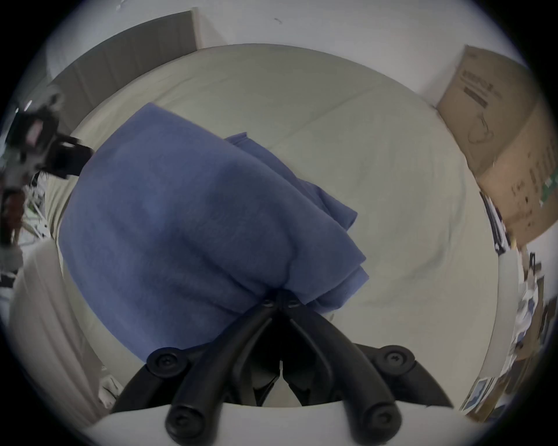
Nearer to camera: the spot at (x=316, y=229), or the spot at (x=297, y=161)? The spot at (x=316, y=229).
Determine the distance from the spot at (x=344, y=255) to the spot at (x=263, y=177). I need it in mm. 75 millimeters.
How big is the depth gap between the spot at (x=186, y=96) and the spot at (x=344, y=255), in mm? 94 millimeters.
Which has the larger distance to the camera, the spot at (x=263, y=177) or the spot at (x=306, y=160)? The spot at (x=306, y=160).
